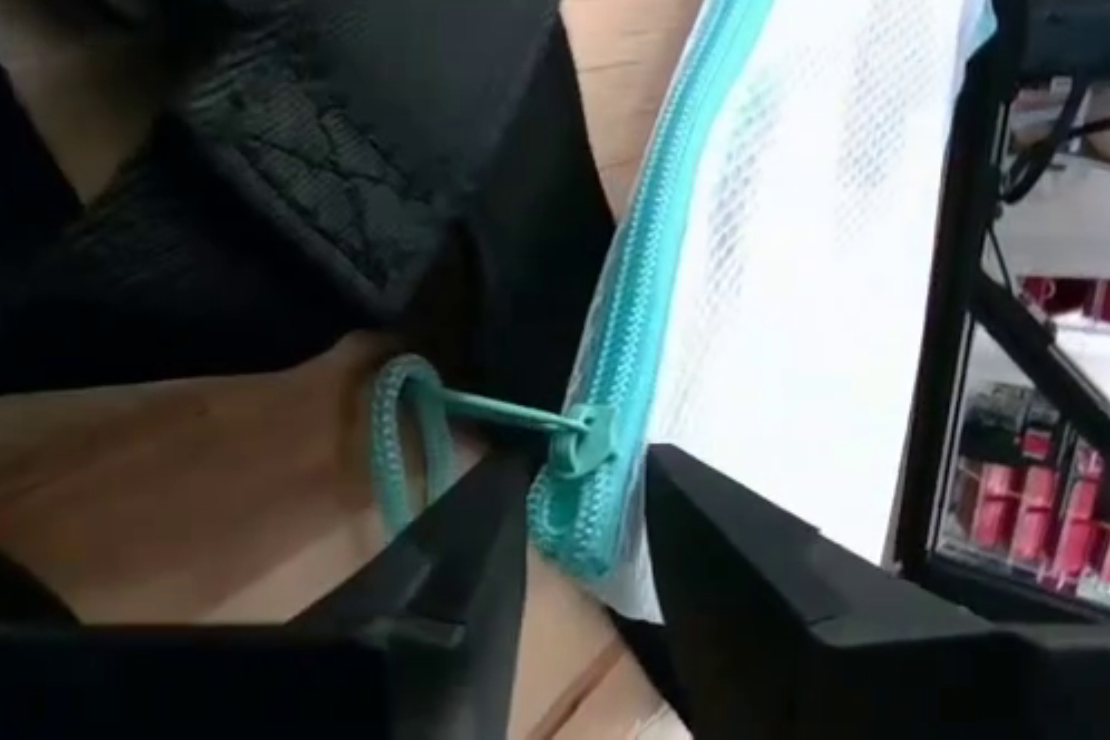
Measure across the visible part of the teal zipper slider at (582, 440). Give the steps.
True size ≈ 1.1 cm
Edges: (579, 477), (586, 404)
Size in the image = √((586 - 579)² + (477 - 404)²) = 73 px
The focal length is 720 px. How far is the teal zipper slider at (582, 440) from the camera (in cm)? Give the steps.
Distance from the camera = focal length · true size / size in the image = 720 · 1.1 / 73 = 10.8 cm
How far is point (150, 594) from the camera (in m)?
0.081
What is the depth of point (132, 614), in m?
0.080
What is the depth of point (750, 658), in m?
0.069
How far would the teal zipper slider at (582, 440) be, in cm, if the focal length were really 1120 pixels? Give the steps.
Distance from the camera = focal length · true size / size in the image = 1120 · 1.1 / 73 = 16.9 cm
